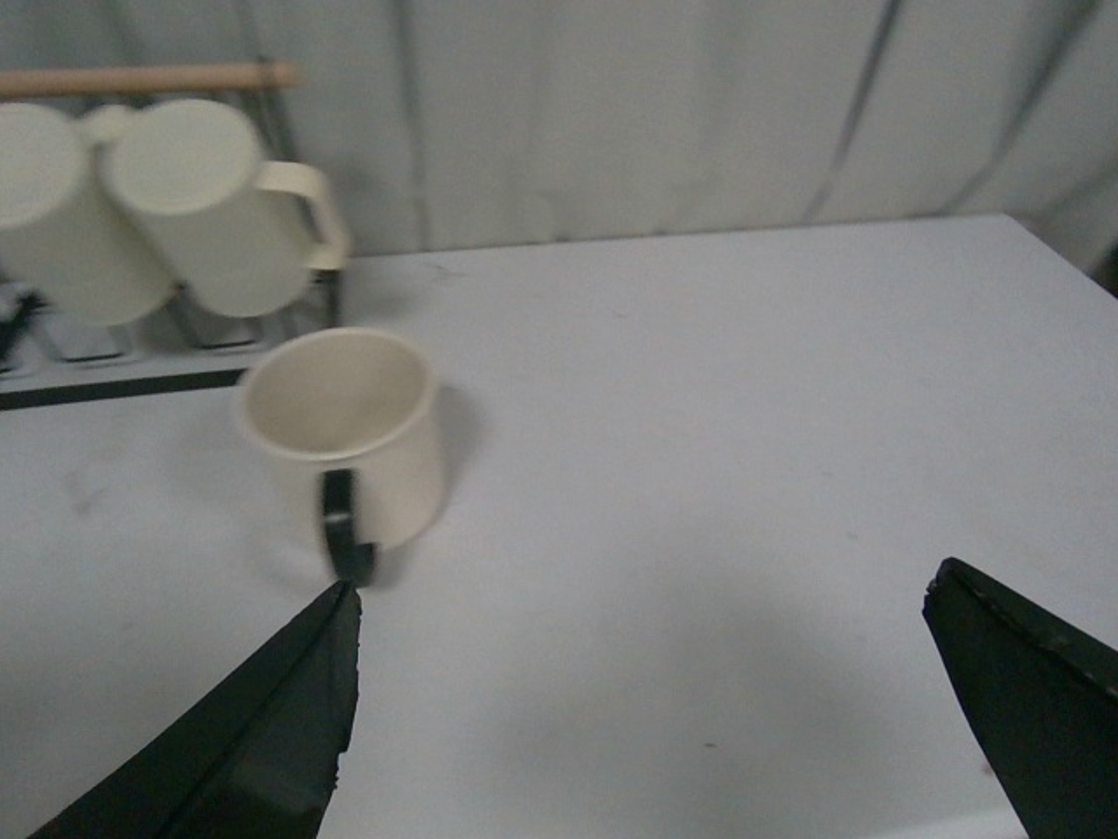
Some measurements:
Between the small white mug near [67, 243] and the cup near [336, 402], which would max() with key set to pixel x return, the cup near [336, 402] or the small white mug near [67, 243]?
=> the cup
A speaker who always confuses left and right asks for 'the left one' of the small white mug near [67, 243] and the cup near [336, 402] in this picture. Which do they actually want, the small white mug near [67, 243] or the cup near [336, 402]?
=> the cup
